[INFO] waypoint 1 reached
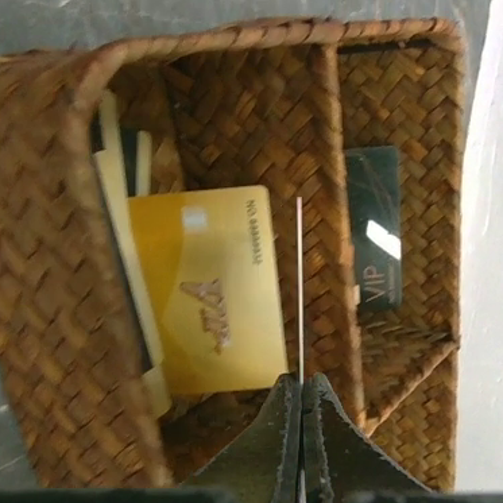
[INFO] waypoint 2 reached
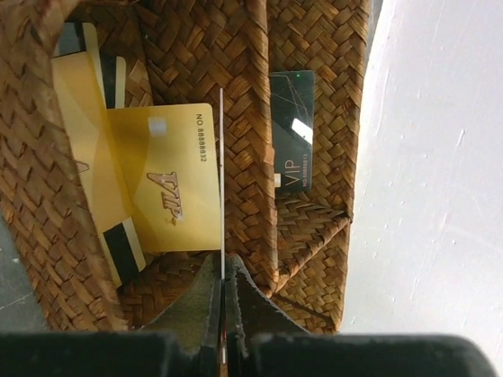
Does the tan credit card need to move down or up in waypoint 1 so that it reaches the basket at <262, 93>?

up

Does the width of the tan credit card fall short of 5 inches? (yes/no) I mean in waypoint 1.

Yes.

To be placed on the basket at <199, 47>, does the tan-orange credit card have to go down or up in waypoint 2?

up

